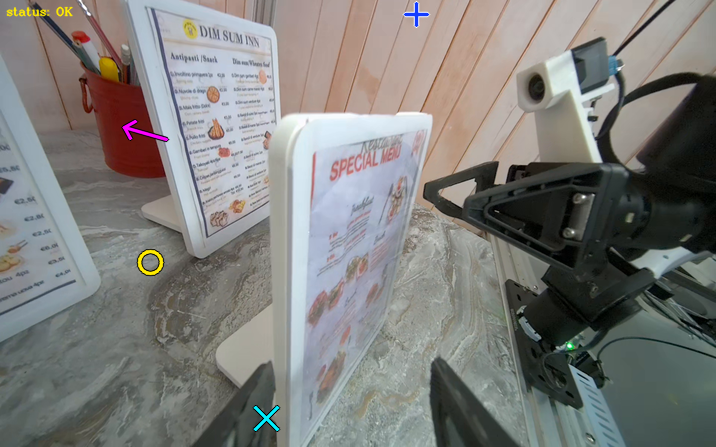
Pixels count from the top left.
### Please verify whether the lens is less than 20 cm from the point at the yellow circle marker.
No

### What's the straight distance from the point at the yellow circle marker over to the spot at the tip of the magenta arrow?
About 17.2 cm

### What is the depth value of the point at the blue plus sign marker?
About 53.6 cm

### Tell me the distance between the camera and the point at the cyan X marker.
About 8.3 cm

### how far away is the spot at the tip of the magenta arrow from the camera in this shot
About 30.9 cm

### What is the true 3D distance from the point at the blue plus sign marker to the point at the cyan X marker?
About 68.8 cm

